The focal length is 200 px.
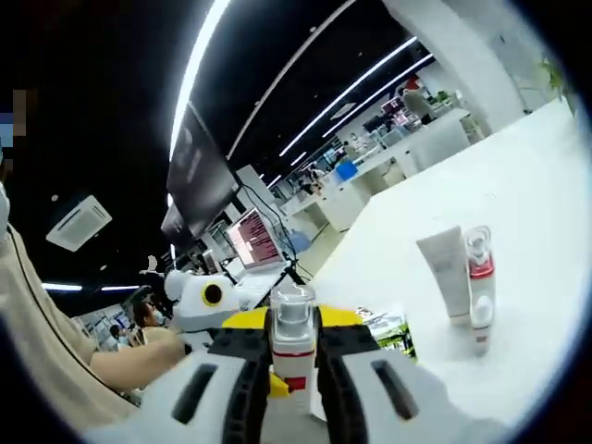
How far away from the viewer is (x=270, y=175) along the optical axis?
5118 millimetres

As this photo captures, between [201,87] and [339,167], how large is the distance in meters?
2.372

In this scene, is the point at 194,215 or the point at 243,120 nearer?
the point at 194,215

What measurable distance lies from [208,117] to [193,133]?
2559 millimetres

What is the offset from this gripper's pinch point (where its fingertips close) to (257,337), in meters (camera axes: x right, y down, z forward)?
(-0.027, -0.005, -0.055)

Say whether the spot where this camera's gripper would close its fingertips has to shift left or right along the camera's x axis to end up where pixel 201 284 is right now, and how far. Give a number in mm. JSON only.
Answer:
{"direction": "left", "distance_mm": 113}

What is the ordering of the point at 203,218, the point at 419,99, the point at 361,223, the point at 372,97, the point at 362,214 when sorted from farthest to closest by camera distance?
the point at 372,97
the point at 419,99
the point at 362,214
the point at 361,223
the point at 203,218

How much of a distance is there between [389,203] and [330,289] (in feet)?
1.811

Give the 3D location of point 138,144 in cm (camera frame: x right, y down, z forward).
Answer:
(-199.4, -98.0, 174.5)

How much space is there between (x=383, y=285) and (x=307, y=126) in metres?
4.887

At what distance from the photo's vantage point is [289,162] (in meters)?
5.076

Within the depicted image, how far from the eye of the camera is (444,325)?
0.719 feet

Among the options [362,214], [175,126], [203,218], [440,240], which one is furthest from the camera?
[175,126]

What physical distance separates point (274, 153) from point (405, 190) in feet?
15.269

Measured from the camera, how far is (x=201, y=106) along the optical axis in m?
2.145

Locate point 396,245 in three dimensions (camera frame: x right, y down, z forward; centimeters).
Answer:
(32.5, 7.8, 55.5)

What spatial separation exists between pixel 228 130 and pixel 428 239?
3691 millimetres

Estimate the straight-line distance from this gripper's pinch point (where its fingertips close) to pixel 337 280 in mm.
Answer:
539

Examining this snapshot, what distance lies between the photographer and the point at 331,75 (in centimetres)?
308.4

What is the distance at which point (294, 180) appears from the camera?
5.000 meters

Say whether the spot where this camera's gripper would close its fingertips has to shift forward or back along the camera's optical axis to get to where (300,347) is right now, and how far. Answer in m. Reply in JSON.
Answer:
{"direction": "back", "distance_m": 0.030}

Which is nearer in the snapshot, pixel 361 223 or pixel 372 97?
pixel 361 223

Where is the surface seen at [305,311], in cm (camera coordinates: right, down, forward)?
(0.7, 5.2, 10.4)

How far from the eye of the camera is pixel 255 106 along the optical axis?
9.179 ft

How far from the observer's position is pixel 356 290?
1.652ft

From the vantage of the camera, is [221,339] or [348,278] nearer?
[221,339]

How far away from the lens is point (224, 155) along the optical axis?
1.634 ft
